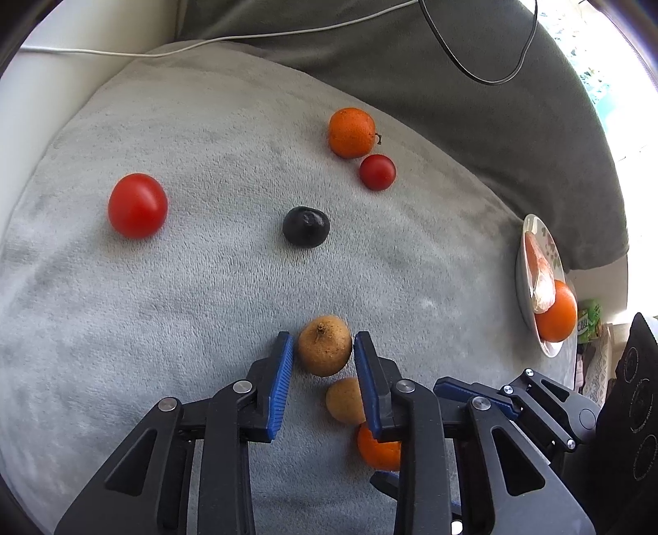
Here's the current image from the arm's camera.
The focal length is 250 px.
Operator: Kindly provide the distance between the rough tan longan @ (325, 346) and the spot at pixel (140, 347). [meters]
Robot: roughly 0.088 metres
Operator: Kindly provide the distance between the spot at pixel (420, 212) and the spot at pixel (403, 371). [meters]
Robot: roughly 0.115 metres
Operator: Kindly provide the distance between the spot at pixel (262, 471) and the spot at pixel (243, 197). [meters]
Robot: roughly 0.147 metres
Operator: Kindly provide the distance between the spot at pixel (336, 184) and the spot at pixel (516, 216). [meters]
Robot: roughly 0.277 metres
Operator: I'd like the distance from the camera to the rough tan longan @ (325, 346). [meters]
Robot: roughly 0.109 metres
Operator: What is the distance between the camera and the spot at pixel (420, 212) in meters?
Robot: roughly 0.179 metres
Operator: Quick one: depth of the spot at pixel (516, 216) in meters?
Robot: roughly 0.264 metres
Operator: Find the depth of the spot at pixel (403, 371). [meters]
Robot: roughly 0.144 metres
